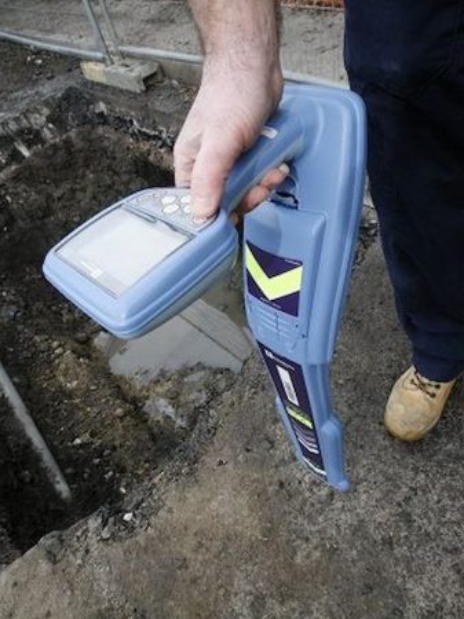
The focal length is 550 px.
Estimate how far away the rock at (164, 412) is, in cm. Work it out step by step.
Endpoints: (143, 408), (186, 421)
True span ≈ 18.9 cm
Span in the image = sqrt((186 - 143)^2 + (421 - 408)^2) = 45 px
Depth = focal length * true span / span in the image = 550 * 18.9 / 45 = 231.0 cm
